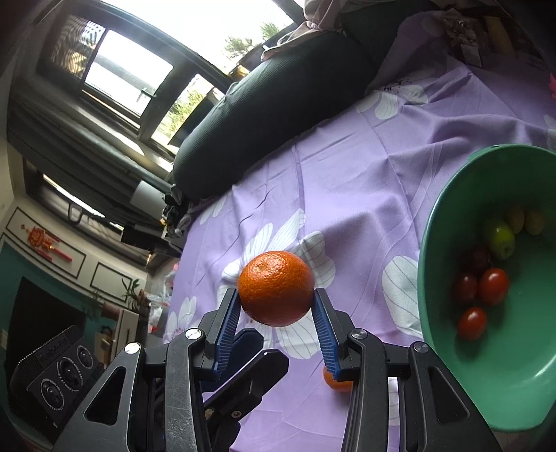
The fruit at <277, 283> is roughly 4.0 cm across.
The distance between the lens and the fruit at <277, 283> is 10.3 cm.
